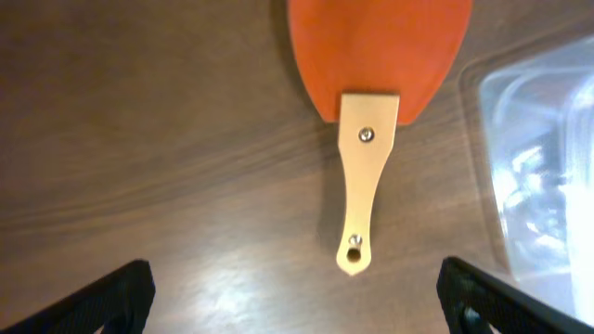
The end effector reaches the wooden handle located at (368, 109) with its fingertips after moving 4.2 cm to the right, 2.4 cm up and 10.6 cm forward.
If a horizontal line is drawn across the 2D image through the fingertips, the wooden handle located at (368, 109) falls above it.
